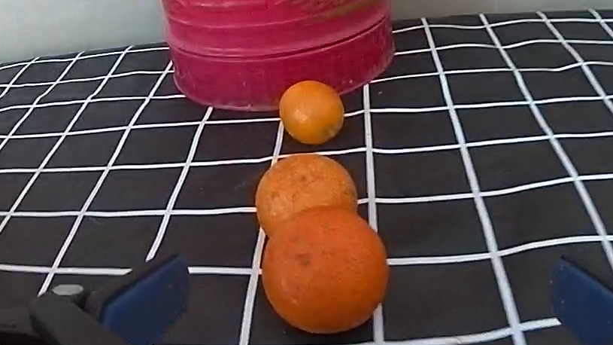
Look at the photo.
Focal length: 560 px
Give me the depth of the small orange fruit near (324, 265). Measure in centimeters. Looks like 16.5 cm.
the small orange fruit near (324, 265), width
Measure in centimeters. Looks like 4.0 cm.
